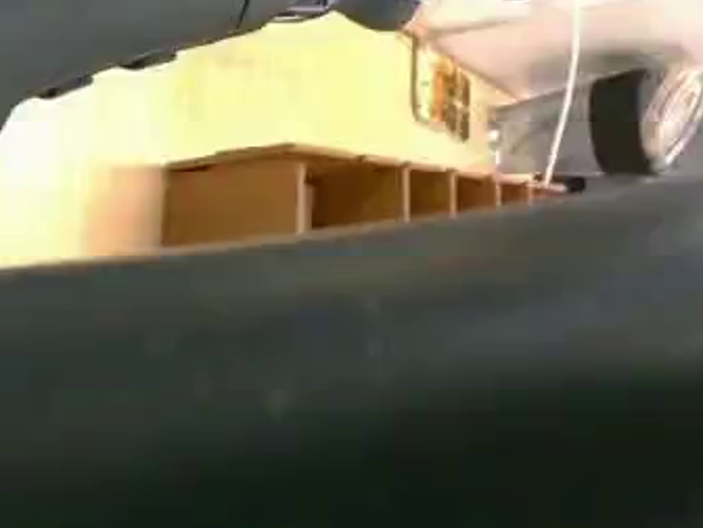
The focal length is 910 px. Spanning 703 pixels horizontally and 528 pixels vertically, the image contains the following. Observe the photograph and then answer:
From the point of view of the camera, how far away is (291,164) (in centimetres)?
39.4

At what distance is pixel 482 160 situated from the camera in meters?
0.705

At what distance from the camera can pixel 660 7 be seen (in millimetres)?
585

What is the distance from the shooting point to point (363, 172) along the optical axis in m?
0.406

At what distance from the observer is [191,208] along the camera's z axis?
1.351 ft

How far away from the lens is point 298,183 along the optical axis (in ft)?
1.283
